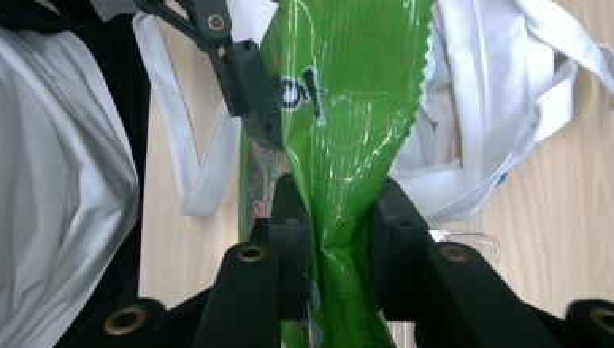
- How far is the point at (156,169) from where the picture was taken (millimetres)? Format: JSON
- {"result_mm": 314}
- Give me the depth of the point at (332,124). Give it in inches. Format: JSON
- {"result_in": 3.1}
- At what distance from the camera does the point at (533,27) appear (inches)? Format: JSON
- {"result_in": 9.8}
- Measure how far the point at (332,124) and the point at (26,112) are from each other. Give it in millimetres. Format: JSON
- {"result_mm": 354}
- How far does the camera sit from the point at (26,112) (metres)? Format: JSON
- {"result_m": 0.312}
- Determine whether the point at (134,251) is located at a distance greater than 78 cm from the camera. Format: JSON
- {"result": false}
